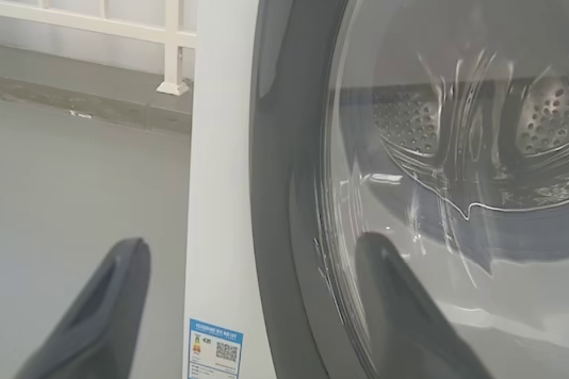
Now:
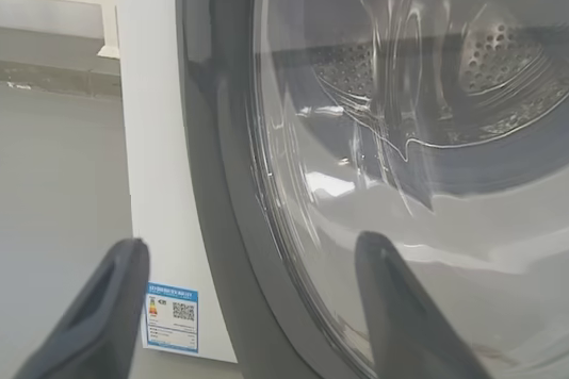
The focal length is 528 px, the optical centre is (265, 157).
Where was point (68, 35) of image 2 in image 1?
[130, 70]
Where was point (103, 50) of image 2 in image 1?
[162, 86]
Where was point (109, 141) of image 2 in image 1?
[161, 174]
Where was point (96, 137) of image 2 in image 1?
[149, 170]
